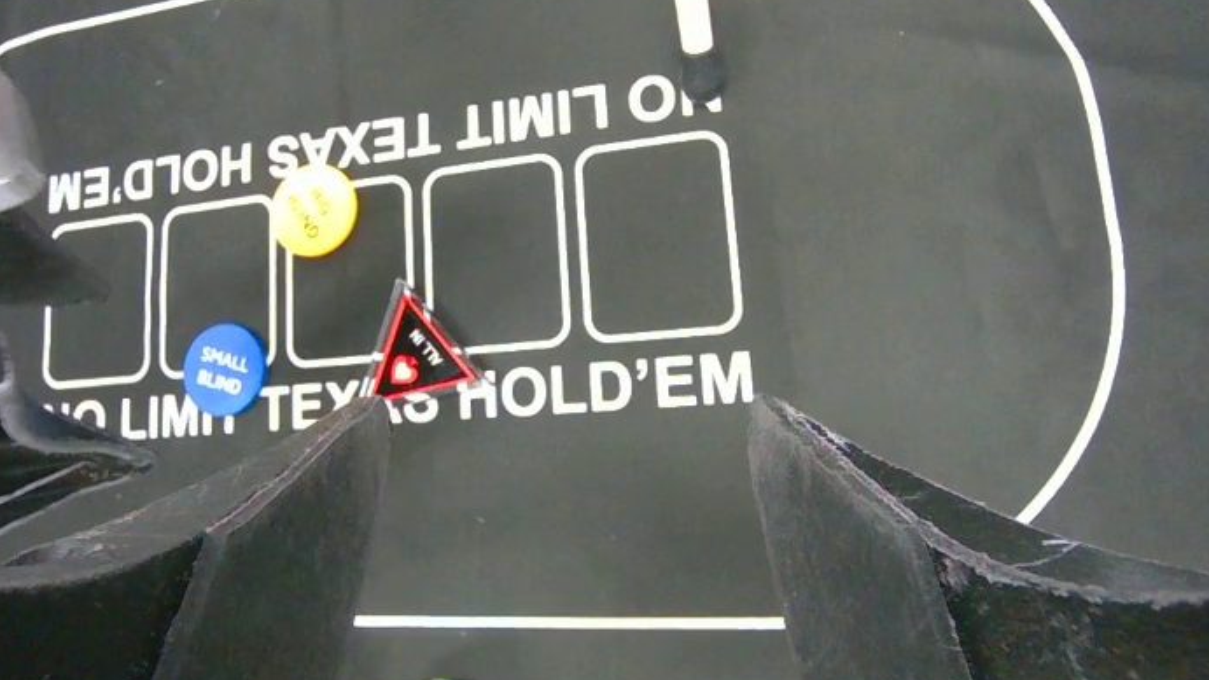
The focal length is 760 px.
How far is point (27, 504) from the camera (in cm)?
26.9
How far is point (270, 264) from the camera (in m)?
0.40
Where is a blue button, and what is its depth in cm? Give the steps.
Location: (224, 359)
Endpoints: (210, 412), (239, 326)
Size in pixels = sqrt((239 - 210)^2 + (412 - 326)^2) = 91 px
Real size ≈ 4.7 cm
Distance from the camera = focal length * real size / size in pixels = 760 * 4.7 / 91 = 39.3 cm
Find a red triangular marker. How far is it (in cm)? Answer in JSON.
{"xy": [419, 362], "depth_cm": 36.5}
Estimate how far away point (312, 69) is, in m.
0.41
